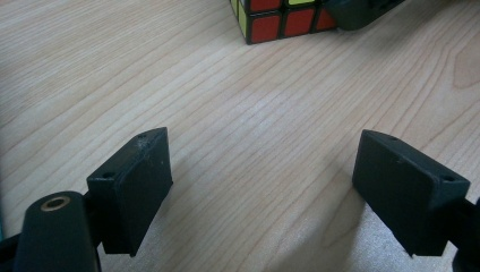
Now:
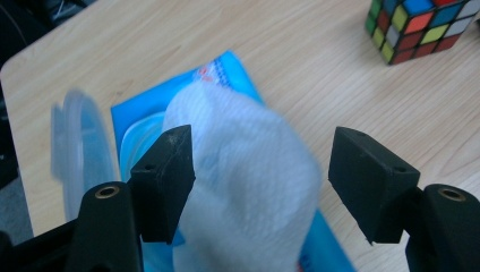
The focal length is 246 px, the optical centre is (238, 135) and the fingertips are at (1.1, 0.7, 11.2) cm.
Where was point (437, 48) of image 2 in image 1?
[314, 26]
